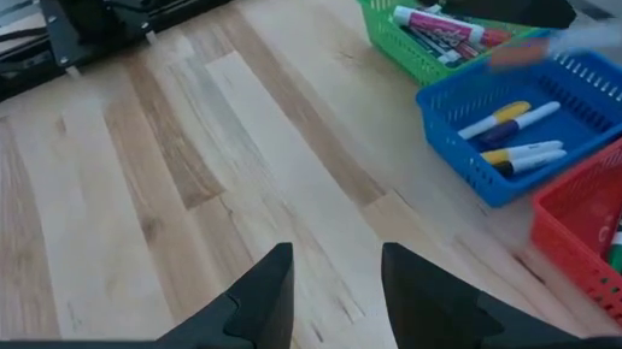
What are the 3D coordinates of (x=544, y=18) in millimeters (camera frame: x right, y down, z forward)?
(147, -99, 254)

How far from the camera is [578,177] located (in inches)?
11.01

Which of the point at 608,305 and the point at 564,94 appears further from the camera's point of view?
the point at 564,94

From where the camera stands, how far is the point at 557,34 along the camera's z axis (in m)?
0.270

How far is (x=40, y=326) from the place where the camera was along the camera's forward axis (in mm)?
308

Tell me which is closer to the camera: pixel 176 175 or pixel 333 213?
pixel 333 213

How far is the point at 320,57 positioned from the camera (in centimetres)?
46.0

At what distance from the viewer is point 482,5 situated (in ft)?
0.798

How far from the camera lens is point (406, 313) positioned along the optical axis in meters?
0.086

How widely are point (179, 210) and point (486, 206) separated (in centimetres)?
27.1

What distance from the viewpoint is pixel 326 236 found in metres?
0.329

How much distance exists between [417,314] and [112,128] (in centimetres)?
43.5

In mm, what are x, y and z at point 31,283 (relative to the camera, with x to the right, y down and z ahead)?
(-246, 96, 331)

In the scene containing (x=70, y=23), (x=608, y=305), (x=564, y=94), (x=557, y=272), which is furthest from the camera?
(x=70, y=23)

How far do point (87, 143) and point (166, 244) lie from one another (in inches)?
6.79

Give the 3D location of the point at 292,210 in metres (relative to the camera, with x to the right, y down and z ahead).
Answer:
(-0.017, 0.032, 0.347)

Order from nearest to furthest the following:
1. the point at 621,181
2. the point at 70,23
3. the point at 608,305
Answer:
1. the point at 608,305
2. the point at 621,181
3. the point at 70,23

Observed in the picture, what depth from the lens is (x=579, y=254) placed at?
9.96 inches

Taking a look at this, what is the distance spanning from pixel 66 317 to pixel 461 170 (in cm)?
35.1

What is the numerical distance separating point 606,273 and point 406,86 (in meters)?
0.248

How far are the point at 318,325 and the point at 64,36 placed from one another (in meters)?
0.479

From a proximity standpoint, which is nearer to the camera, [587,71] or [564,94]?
[587,71]

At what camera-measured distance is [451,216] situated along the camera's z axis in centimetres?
32.7
